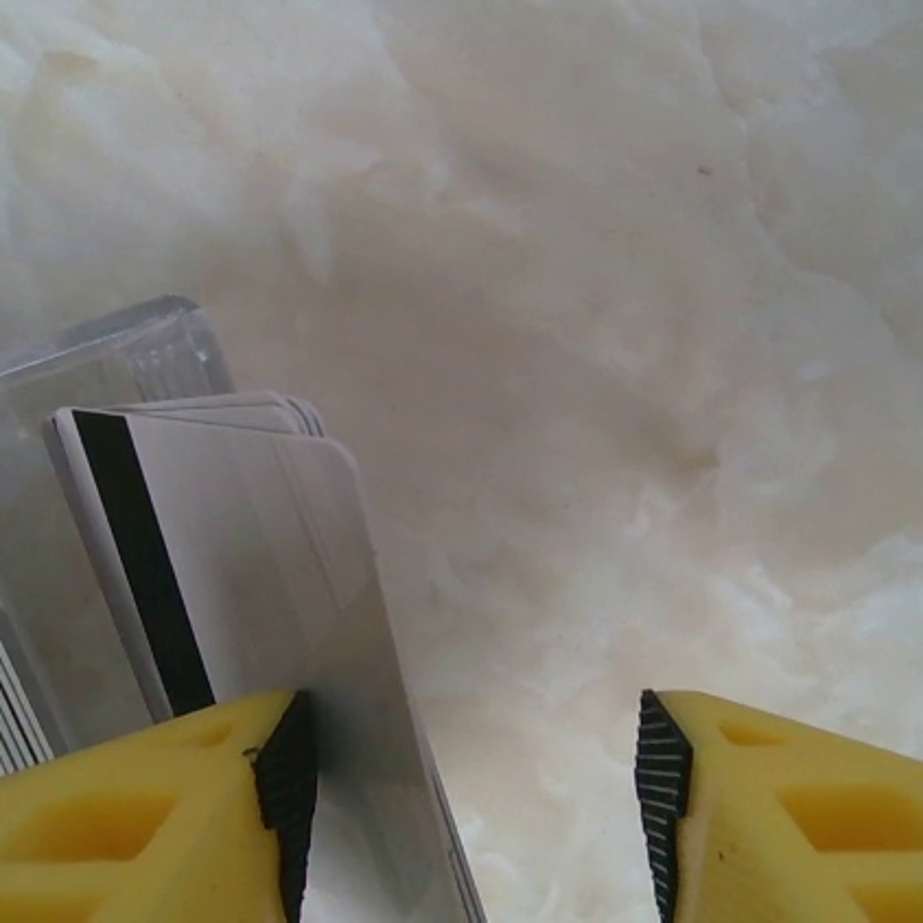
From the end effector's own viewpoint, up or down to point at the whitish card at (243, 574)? up
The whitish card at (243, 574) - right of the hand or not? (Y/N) N
